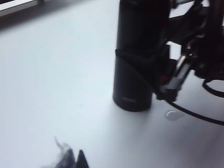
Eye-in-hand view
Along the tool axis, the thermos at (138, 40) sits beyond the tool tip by 21 centimeters.
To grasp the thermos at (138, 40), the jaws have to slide right.
